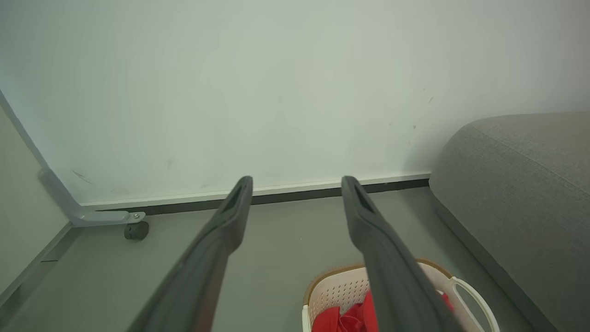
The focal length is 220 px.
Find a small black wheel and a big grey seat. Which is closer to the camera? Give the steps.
Small black wheel: at (136, 230), depth ≈ 61.4 cm
Big grey seat: at (521, 184), depth ≈ 42.2 cm
Comparison: 42.2 < 61.4
Closer: big grey seat
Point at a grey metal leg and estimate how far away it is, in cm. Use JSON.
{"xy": [92, 216], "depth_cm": 60.1}
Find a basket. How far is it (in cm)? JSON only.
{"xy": [336, 293], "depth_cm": 45.6}
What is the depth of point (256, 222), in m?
0.712
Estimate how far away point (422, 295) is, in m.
0.062
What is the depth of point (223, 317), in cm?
47.5
